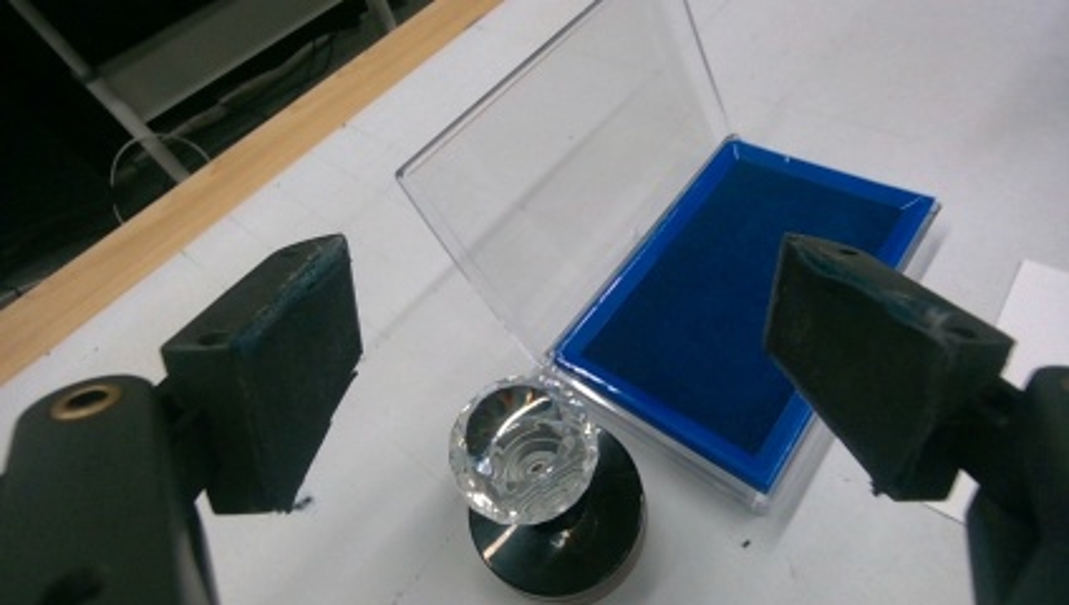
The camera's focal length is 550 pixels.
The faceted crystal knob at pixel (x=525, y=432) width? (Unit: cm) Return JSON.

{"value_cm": 3.4}

